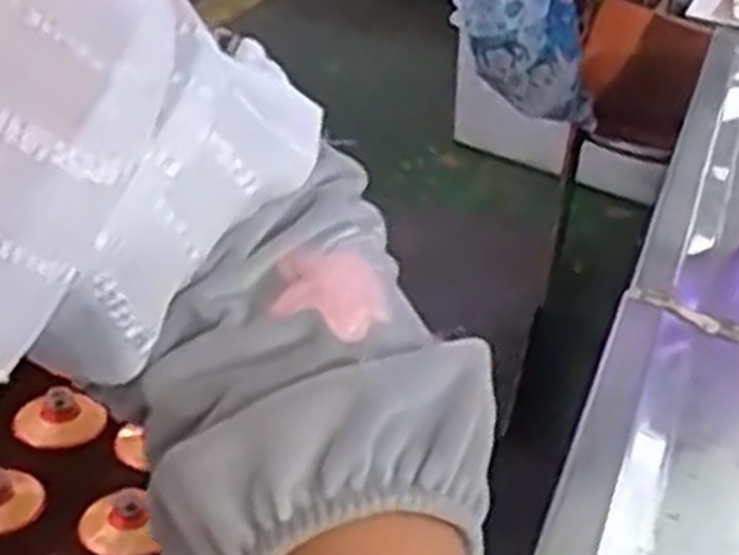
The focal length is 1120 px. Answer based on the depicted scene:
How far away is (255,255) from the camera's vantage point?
32.7 centimetres

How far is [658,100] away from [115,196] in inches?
56.14

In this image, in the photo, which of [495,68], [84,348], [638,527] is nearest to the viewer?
[84,348]

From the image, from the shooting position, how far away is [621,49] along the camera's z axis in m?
1.71

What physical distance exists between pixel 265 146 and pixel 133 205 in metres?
0.05

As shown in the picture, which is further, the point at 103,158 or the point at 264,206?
the point at 264,206

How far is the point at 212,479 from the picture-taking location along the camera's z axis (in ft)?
0.94

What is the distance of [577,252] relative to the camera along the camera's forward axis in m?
2.08

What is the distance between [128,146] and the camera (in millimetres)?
295

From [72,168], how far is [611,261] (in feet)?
6.08

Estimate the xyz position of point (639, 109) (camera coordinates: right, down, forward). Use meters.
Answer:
(0.398, -0.248, 1.626)

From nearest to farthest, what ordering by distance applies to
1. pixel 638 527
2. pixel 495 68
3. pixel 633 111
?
pixel 638 527, pixel 495 68, pixel 633 111

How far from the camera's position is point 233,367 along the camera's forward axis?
0.31 metres

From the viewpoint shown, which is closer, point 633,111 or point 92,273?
point 92,273

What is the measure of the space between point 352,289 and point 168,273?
5.3cm

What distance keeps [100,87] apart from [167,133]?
0.03 metres

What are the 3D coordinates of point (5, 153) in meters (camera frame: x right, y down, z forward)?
(-0.083, -0.028, 0.266)

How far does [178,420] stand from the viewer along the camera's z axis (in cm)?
31.4

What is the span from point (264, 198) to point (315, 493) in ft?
0.29

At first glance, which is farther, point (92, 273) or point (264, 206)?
point (264, 206)

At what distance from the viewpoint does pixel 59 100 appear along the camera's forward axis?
27.7 centimetres

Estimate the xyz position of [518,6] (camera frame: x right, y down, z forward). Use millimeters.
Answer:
(188, -341, 1403)

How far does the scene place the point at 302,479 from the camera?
0.28m
